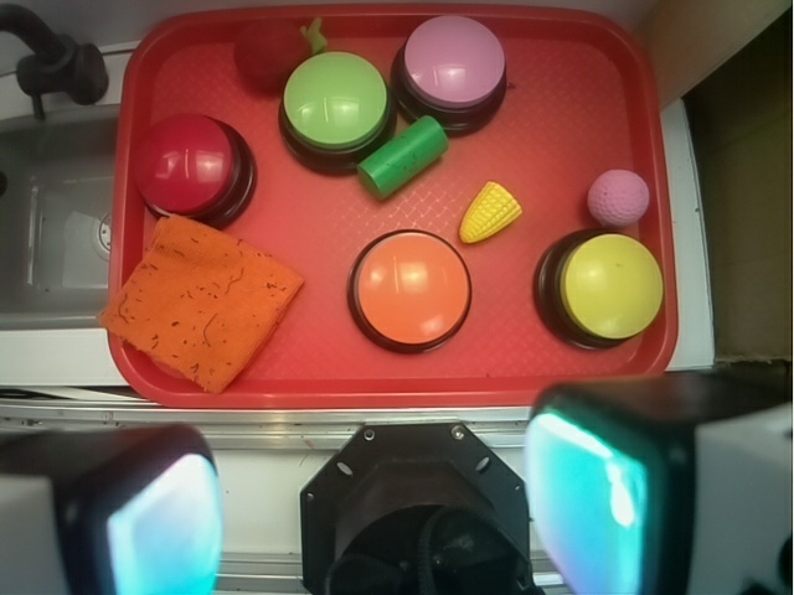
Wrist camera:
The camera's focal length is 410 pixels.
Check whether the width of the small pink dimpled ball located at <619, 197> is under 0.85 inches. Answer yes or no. no
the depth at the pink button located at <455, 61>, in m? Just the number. 0.276
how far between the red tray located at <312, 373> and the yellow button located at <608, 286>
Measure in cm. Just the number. 21.6
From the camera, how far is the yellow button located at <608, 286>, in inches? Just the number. 10.5
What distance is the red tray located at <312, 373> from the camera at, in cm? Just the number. 30.7
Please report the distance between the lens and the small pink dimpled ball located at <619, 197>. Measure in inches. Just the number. 10.8
